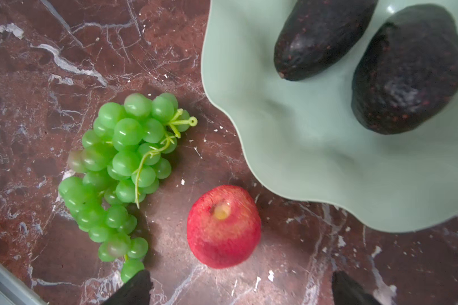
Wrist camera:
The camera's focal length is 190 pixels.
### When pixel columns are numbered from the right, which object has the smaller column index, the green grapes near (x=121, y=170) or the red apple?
the red apple

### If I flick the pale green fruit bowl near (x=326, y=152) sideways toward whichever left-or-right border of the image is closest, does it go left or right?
right

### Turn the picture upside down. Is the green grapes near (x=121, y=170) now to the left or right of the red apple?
right

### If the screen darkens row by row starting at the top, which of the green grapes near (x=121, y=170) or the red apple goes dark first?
the green grapes

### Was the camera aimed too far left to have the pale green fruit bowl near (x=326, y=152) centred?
yes

